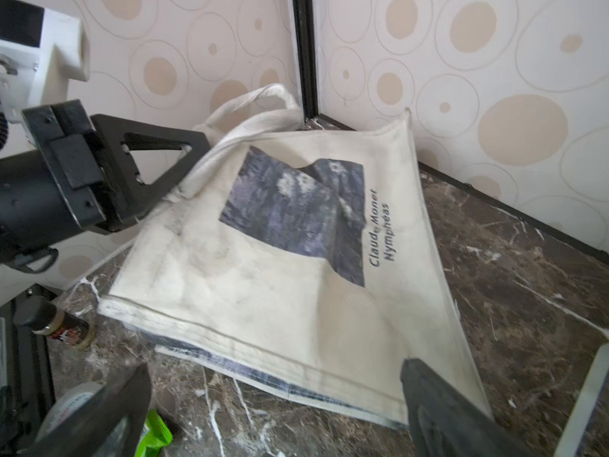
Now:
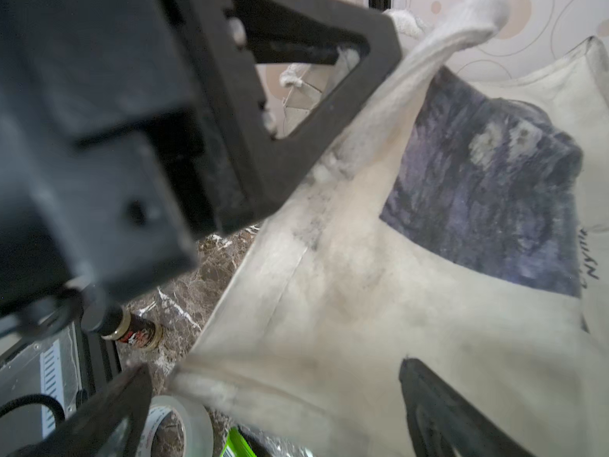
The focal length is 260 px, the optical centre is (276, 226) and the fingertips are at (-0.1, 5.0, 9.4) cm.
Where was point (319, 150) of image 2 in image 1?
[165, 188]
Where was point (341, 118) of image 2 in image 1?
[177, 175]
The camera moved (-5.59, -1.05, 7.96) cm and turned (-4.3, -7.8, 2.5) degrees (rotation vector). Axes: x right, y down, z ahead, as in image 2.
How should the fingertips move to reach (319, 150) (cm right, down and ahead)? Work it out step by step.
In image 1: (165, 188)
Lens distortion: small
Corrected for the turn = (165, 188) rotated by (4.3, 7.8, -2.5) degrees = (202, 174)
Parallax in x = 202 - 319 = -117 px
Pixels from centre = 202 - 276 = -74 px
Depth = (focal length * move right - pixels from centre * move ahead) / parallax = (260 * (-5.59) - (-74) * 7.96) / (-117) = (-1453.4 - (-589.04)) / (-117) = -864.36 / (-117) = 7.4 cm
Right of the camera ≈ 1.2 cm
Down from the camera ≈ -2.0 cm
Offset = (right, down, depth) - fingertips = (1.2, -2.0, 7.4) - (-0.1, 5.0, 9.4) = (1.3, -7.0, -2.0) cm
Would closing now pinch that exact spot? no
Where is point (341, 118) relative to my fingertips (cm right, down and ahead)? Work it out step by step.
In image 1: (177, 175)
Lens distortion: small
Corrected for the turn = (177, 175) rotated by (4.3, 7.8, -2.5) degrees = (212, 160)
Parallax in x = 212 - 341 = -129 px
Pixels from centre = 212 - 276 = -64 px
Depth = (focal length * move right - pixels from centre * move ahead) / parallax = (260 * (-5.59) - (-64) * 7.96) / (-129) = (-1453.4 - (-509.44)) / (-129) = -943.96 / (-129) = 7.3 cm
Right of the camera ≈ 1.8 cm
Down from the camera ≈ -2.8 cm
Offset = (right, down, depth) - fingertips = (1.8, -2.8, 7.3) - (-0.1, 5.0, 9.4) = (1.9, -7.8, -2.1) cm
Would closing now pinch that exact spot? no
